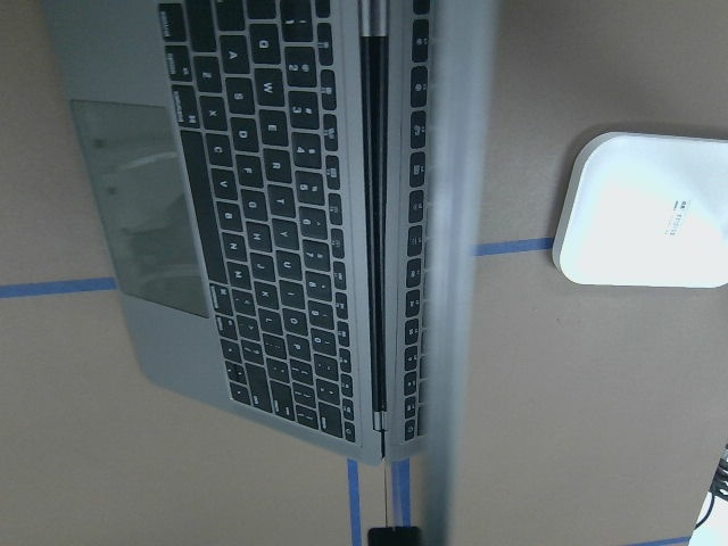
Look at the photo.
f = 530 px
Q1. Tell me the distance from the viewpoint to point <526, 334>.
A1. 45.9 centimeters.

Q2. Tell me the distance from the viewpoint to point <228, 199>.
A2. 29.4 centimeters.

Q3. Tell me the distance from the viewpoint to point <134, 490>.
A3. 48.1 centimeters.

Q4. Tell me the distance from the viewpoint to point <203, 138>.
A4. 28.4 centimeters.

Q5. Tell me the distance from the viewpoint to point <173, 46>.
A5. 26.8 centimeters.

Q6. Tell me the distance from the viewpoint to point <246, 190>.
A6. 28.4 centimeters.

